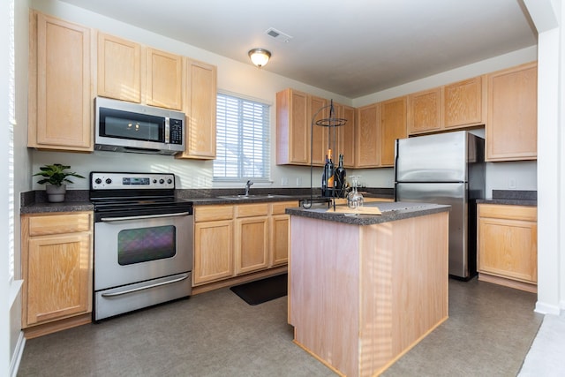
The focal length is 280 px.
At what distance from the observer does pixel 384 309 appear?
1670 millimetres

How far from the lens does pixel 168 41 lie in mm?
3172

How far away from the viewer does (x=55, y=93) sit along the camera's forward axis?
2312 mm

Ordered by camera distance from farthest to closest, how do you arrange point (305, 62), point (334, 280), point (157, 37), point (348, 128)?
1. point (348, 128)
2. point (305, 62)
3. point (157, 37)
4. point (334, 280)

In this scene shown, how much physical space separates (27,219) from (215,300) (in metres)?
1.59

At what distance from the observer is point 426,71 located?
13.1ft

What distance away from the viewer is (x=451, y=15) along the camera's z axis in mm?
2662

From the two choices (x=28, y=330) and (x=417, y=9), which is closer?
(x=28, y=330)

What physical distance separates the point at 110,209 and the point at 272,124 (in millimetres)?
2486

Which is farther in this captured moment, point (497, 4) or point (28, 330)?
point (497, 4)

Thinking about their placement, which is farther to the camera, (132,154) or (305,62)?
(305,62)

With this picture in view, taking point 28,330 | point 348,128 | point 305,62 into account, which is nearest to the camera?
point 28,330

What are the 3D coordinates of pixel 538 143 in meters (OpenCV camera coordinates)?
(2.28, -0.40, 2.52)

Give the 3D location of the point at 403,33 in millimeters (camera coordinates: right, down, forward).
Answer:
(1276, -1634, 2977)

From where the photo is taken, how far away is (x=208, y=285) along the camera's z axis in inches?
116

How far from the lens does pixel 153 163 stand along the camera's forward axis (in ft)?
10.1

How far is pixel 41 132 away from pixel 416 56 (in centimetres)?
400

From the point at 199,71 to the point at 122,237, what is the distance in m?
1.88

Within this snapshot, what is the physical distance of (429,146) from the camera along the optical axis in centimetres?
349

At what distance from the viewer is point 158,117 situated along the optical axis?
2.79 m

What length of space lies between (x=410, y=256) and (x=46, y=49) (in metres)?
3.17

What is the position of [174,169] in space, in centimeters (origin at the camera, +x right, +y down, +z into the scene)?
(-123, -22, 322)

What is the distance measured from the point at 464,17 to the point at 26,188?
4085 mm
